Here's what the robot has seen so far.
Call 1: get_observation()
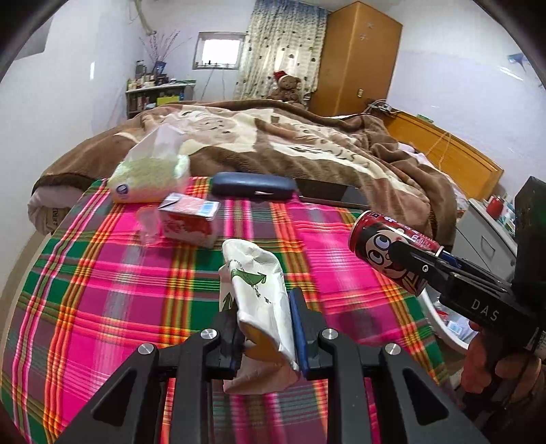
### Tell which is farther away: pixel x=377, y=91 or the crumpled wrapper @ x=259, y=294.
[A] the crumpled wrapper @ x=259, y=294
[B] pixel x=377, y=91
B

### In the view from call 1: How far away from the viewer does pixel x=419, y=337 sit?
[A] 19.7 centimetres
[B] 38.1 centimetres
A

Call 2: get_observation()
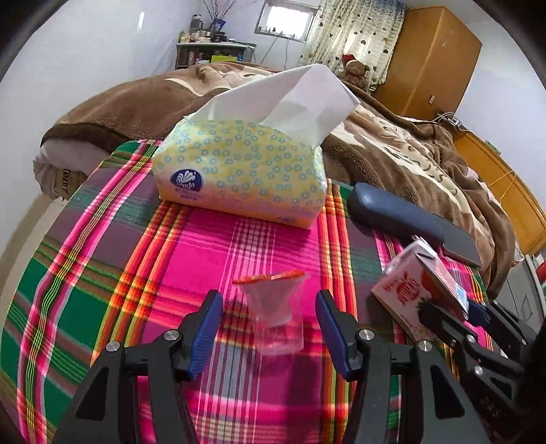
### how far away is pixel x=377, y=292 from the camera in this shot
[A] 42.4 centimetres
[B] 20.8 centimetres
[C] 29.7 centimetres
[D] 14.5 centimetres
D

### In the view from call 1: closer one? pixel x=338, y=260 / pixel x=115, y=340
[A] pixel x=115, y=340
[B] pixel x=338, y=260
A

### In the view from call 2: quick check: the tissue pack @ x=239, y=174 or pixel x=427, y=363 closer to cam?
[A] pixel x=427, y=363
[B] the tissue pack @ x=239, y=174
A

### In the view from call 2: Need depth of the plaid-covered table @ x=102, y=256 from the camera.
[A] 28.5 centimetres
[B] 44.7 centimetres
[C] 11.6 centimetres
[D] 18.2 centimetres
C

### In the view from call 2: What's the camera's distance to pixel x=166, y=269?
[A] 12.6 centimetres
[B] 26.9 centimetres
A

